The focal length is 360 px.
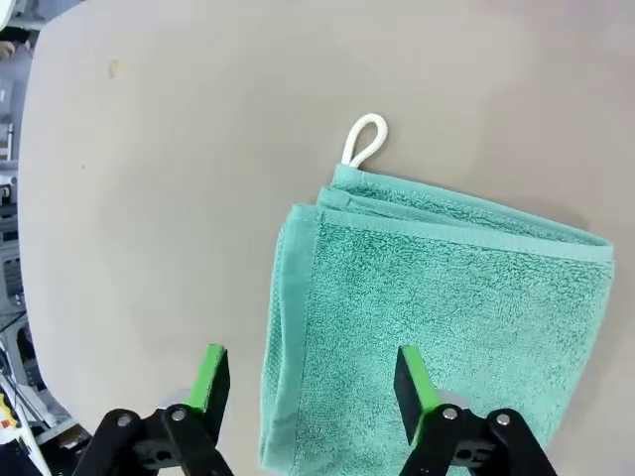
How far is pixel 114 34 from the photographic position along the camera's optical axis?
0.26m

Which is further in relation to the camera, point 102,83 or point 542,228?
point 102,83

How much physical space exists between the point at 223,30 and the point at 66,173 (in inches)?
9.82

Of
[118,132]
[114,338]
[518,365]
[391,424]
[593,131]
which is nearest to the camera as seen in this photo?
[593,131]

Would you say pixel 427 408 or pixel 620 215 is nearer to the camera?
pixel 427 408

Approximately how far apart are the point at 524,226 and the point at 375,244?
0.08 meters

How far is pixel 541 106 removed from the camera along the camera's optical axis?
0.15 m

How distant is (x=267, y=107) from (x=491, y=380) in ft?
0.68

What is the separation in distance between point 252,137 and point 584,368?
0.806 ft

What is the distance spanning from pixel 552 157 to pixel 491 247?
0.186 feet

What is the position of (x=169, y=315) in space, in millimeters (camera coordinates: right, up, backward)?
(-127, -60, -281)

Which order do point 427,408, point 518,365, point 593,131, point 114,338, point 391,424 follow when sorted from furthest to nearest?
point 114,338 > point 391,424 > point 518,365 > point 593,131 > point 427,408

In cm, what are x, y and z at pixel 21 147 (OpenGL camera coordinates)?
(-43.6, 14.3, -37.9)

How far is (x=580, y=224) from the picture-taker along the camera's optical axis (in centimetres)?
14.8

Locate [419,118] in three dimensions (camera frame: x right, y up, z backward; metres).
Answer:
(0.052, 0.066, -0.174)

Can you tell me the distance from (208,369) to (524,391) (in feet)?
0.54

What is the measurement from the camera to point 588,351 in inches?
5.83

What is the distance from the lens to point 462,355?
178 millimetres

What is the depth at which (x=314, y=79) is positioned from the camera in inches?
7.62

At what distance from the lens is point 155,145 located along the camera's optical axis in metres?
0.25

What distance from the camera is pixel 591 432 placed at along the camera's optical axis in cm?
15.6

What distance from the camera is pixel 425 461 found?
0.235ft
